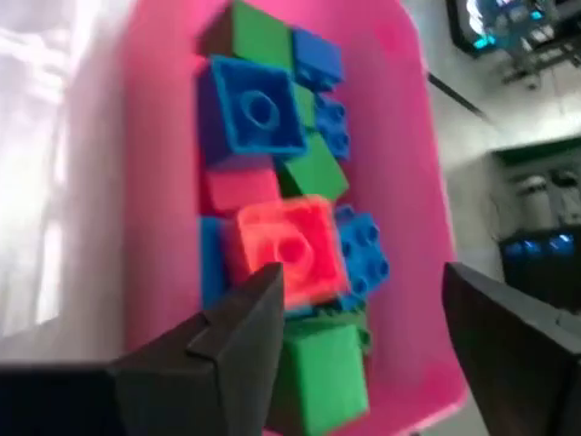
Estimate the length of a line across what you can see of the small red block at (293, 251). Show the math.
Physical size ≈ 4.3 cm
Endpoints: (229, 266), (338, 242)
Size in the image = √((338 − 229)² + (266 − 242)²) = 112 px
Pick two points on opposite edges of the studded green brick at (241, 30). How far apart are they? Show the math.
Physical size ≈ 3.6 cm
Endpoints: (210, 25), (291, 40)
Size in the image = √((291 − 210)² + (40 − 25)²) = 82 px
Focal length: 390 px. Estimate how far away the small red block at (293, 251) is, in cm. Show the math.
Distance from the camera = focal length × physical size / size in the image = 390 × 4.3 / 112 = 15.0 cm
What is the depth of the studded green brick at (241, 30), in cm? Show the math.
Distance from the camera = focal length × physical size / size in the image = 390 × 3.6 / 82 = 17.1 cm
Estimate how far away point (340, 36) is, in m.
0.195
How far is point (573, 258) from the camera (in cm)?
215.5
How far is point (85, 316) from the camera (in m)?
0.132
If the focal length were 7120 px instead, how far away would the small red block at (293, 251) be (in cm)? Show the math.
Distance from the camera = focal length × physical size / size in the image = 7120 × 4.3 / 112 = 273.4 cm
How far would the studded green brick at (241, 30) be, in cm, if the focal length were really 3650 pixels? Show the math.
Distance from the camera = focal length × physical size / size in the image = 3650 × 3.6 / 82 = 160.2 cm
